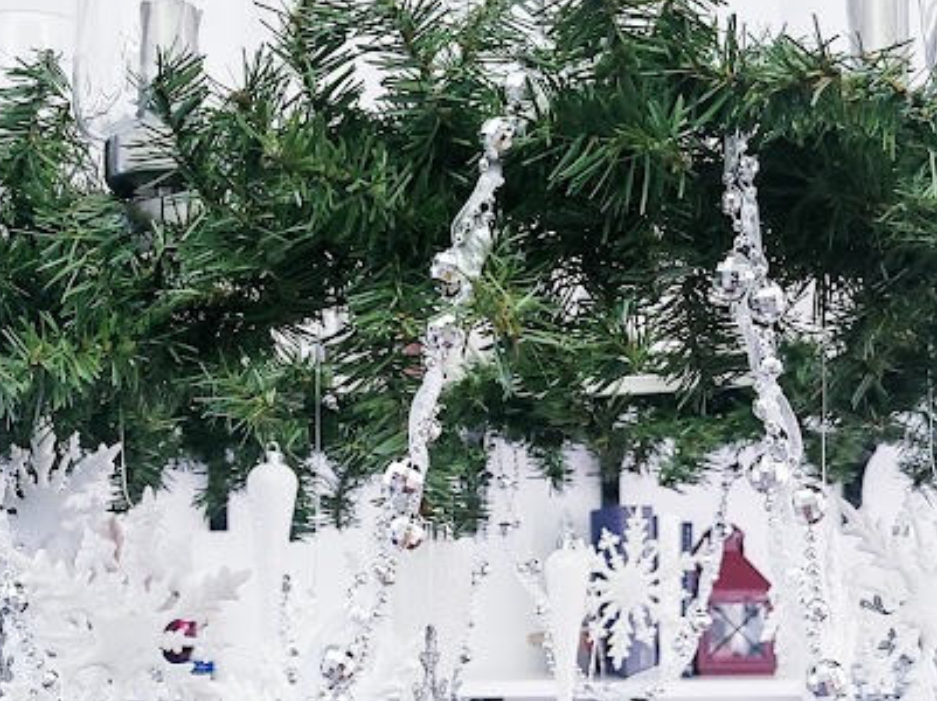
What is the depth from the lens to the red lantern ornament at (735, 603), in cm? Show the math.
Opposite edges: (735, 528), (700, 676)
True span parallel to the image plane ≈ 24.3 cm
Apparent span = sqrt((735 - 700)^2 + (676 - 528)^2) = 152 px
Focal length ≈ 1500 px
Distance = focal length * true span / apparent span = 1500 * 24.3 / 152 = 239.8 cm
